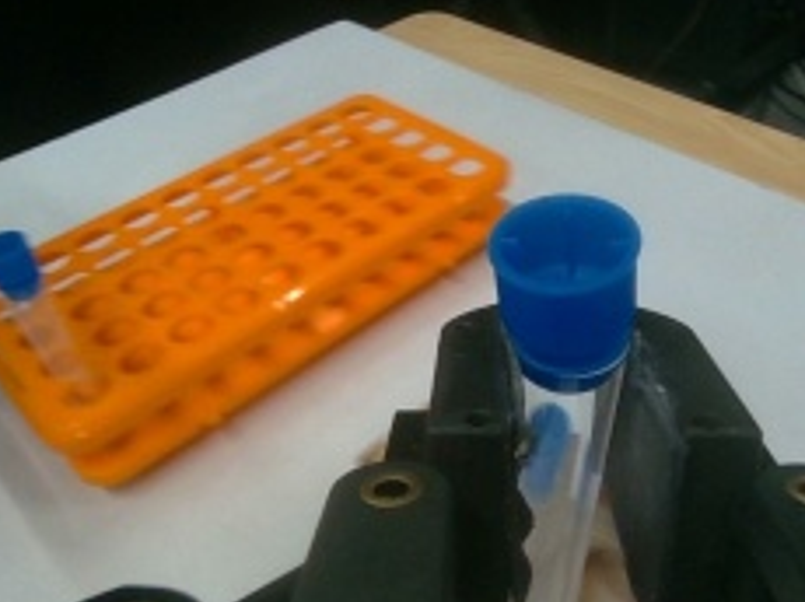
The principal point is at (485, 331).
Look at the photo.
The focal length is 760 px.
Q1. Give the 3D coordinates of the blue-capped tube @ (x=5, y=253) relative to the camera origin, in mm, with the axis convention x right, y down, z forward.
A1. (-151, -24, 237)

